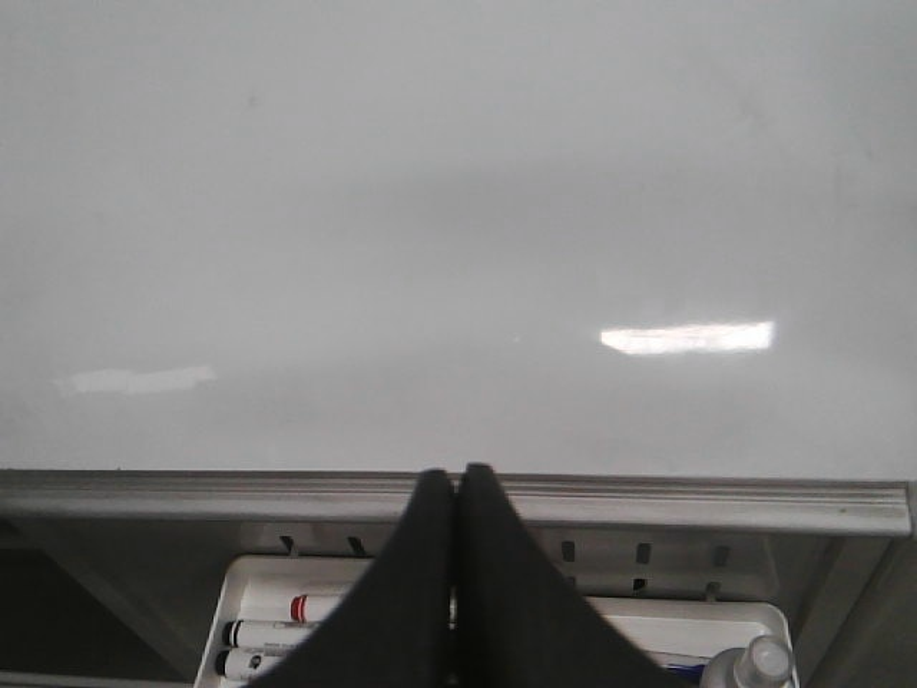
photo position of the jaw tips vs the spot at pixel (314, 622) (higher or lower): higher
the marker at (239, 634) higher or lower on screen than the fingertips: lower
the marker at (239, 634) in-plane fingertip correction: 12.2 cm to the left, 22.6 cm down
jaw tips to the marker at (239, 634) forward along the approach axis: 21.2 cm
